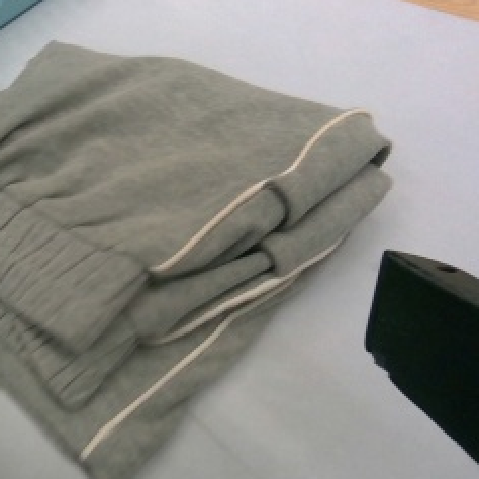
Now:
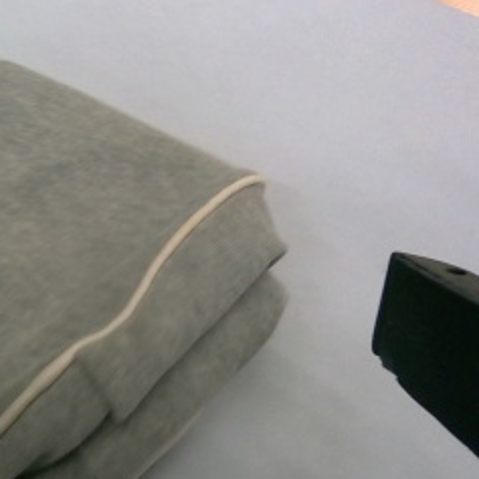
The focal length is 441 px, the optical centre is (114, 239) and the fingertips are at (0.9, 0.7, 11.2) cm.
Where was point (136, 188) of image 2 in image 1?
[281, 124]
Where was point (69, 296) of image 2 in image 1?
[242, 178]
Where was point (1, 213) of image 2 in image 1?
[189, 138]
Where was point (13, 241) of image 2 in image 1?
[200, 152]
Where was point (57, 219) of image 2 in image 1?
[228, 141]
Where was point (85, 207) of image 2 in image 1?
[247, 134]
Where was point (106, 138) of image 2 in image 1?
[258, 97]
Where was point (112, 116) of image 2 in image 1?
[259, 88]
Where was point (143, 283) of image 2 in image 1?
[303, 150]
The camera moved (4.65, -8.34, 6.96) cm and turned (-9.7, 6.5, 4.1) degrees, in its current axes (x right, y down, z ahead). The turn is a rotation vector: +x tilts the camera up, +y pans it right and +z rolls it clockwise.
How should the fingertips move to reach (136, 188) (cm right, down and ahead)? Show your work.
Match in image 1: (281, 124)
Lens distortion: small
Without the rotation = (281, 124) rotated by (9.7, -6.5, -4.1) degrees = (223, 35)
Parallax in y = 35 − 188 = -153 px
Pixels from centre = 35 − 239 = -204 px
Depth = (focal length × move down − pixels from centre × move ahead) / parallax = (441 × (-8.34) − (-204) × 6.96) / (-153) = (-3677.94 − (-1419.84)) / (-153) = -2258.1 / (-153) = 14.8 cm
Right of the camera = (x − centre x) × depth / focal length = (136 − 114) × 14.8 / 441 = 0.7 cm
Down from the camera = (y − centre y) × depth / focal length = (188 − 239) × 14.8 / 441 = -1.7 cm
From the fingertips = (right, down, depth) − fingertips = (0.7, -1.7, 14.8) − (0.9, 0.7, 11.2) = (-0.2, -2.4, 3.6) cm
Between the fingers? no
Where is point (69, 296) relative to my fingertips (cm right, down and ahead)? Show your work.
Match in image 1: (242, 178)
Lens distortion: small
Without the rotation = (242, 178) rotated by (9.7, -6.5, -4.1) degrees = (186, 94)
Parallax in y = 94 − 296 = -202 px
Pixels from centre = 94 − 239 = -145 px
Depth = (focal length × move down − pixels from centre × move ahead) / parallax = (441 × (-8.34) − (-145) × 6.96) / (-202) = (-3677.94 − (-1009.2)) / (-202) = -2668.74 / (-202) = 13.2 cm
Right of the camera = (x − centre x) × depth / focal length = (69 − 114) × 13.2 / 441 = -1.3 cm
Down from the camera = (y − centre y) × depth / focal length = (296 − 239) × 13.2 / 441 = 1.7 cm
From the fingertips = (right, down, depth) − fingertips = (-1.3, 1.7, 13.2) − (0.9, 0.7, 11.2) = (-2.2, 1.0, 2.0) cm
Between the fingers? no
